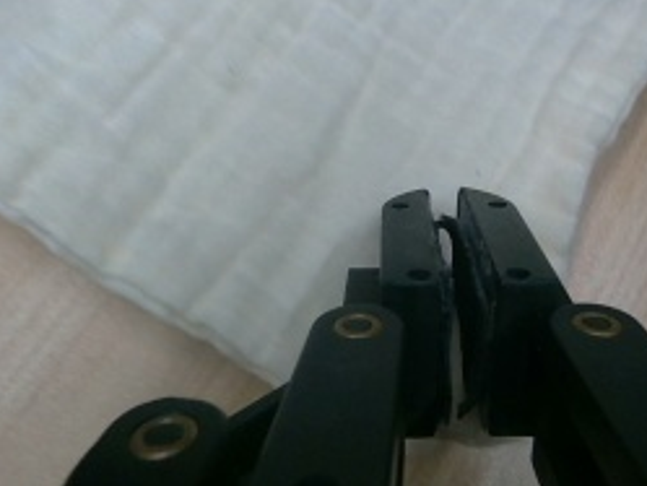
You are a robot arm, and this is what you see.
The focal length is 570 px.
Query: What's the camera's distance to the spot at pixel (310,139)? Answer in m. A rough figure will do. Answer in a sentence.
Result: The spot at pixel (310,139) appears at a camera distance of 0.12 m.
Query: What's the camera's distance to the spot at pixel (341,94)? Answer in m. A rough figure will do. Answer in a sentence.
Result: The spot at pixel (341,94) appears at a camera distance of 0.13 m.
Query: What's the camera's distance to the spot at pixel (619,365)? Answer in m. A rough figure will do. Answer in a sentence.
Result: The spot at pixel (619,365) appears at a camera distance of 0.06 m.
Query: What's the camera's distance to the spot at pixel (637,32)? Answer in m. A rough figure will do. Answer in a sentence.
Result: The spot at pixel (637,32) appears at a camera distance of 0.13 m.
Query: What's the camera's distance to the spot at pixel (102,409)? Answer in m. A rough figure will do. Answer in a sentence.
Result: The spot at pixel (102,409) appears at a camera distance of 0.11 m.
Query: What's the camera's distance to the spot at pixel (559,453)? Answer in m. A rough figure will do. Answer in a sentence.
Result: The spot at pixel (559,453) appears at a camera distance of 0.07 m.
